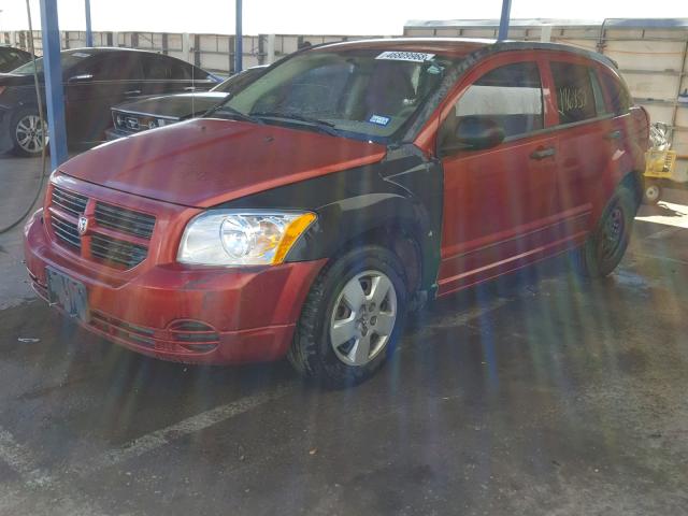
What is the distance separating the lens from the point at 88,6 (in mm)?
17734

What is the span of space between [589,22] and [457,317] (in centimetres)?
945

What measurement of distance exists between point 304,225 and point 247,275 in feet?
1.10

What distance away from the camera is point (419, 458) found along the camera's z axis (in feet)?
9.75

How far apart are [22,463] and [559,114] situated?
359cm

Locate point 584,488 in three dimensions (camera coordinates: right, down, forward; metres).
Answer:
(0.92, 0.89, 2.80)

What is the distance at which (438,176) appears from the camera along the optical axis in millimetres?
3740

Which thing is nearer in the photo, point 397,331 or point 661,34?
point 397,331

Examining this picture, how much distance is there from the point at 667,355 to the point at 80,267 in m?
3.22

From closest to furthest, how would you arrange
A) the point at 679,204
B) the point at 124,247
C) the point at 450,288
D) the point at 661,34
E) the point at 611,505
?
the point at 611,505 → the point at 124,247 → the point at 450,288 → the point at 679,204 → the point at 661,34

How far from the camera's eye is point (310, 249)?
10.2 ft

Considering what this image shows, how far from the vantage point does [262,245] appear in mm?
3055

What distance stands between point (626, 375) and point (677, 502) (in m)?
1.20

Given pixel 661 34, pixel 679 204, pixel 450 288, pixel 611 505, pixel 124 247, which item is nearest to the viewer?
pixel 611 505

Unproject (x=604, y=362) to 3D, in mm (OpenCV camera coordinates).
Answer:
(1444, 581, 4027)

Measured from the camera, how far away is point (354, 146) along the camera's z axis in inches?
142

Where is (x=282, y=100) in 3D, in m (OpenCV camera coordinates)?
(-0.37, -0.94, 4.32)

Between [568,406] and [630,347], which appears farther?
[630,347]

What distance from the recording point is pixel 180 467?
285cm

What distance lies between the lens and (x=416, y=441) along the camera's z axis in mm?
3107

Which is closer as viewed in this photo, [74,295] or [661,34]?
[74,295]

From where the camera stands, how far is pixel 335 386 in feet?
11.5

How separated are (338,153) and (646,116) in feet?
10.7
